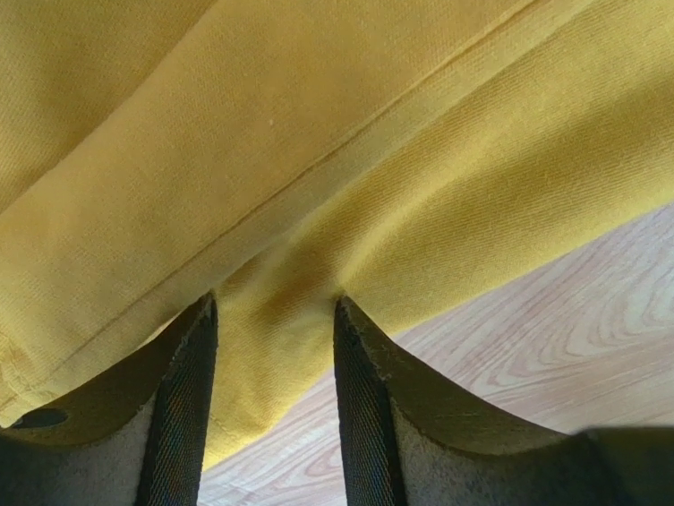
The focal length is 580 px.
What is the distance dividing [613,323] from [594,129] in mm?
77

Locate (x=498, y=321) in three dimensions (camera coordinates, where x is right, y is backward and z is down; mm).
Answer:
(44, -168, 19)

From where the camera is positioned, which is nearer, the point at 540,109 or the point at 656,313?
the point at 540,109

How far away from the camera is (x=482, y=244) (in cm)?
13.2

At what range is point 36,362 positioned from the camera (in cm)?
12.9

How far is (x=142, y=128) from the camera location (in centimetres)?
10.5

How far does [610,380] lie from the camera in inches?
7.68

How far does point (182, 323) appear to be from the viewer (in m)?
0.118

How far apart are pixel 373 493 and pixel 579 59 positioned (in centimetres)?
8.0

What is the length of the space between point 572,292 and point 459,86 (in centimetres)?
7.8

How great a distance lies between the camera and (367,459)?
0.309ft

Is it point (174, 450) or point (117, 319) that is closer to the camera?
point (174, 450)

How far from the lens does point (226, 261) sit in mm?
125

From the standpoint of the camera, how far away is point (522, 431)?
0.230ft

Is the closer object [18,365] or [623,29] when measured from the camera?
[623,29]

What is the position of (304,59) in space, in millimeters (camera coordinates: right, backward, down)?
(-6, -100, -33)

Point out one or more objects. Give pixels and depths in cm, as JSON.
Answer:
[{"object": "yellow t-shirt", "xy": [234, 108], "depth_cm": 10.4}]

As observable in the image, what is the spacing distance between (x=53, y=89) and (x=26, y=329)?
0.178 ft
